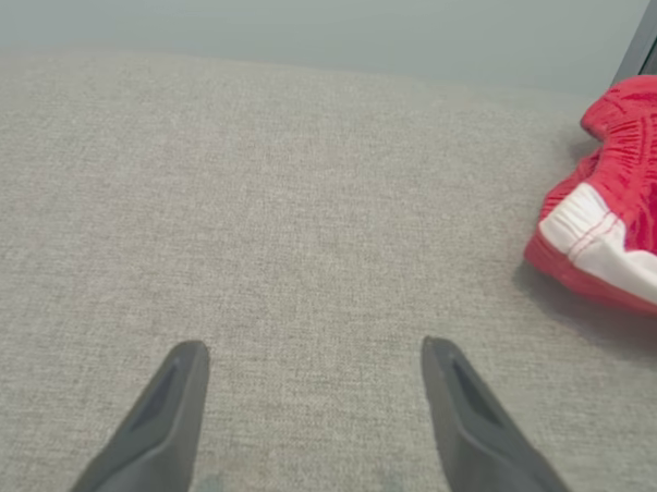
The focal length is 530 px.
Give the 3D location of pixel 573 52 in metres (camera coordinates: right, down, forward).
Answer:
(0.281, -0.220, 0.642)

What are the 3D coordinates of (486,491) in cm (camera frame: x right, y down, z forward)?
(2.2, 3.4, 7.0)

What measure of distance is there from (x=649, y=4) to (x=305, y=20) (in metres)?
0.376

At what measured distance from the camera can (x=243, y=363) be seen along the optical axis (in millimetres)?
158

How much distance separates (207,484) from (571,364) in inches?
4.64

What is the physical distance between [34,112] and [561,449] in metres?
0.278

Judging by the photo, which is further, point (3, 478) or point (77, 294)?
point (77, 294)

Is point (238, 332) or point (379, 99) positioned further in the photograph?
point (379, 99)

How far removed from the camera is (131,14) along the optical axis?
61.0 centimetres

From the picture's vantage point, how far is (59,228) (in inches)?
7.84

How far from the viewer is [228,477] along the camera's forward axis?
131mm

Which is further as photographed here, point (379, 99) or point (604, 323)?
point (379, 99)

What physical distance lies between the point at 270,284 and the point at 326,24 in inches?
19.87

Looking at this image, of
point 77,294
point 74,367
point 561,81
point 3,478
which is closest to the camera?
point 3,478

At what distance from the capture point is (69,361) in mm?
154

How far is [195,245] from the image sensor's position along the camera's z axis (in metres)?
0.197

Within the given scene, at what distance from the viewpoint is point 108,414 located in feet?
0.465

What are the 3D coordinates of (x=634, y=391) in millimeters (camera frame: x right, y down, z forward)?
(96, 45, 161)

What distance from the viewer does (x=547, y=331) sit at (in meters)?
0.178

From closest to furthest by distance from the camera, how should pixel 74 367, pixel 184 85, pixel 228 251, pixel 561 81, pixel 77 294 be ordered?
pixel 74 367 < pixel 77 294 < pixel 228 251 < pixel 184 85 < pixel 561 81

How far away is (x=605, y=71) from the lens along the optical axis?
655 mm

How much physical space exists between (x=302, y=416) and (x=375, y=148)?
157mm

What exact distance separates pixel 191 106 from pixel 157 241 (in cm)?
11.9
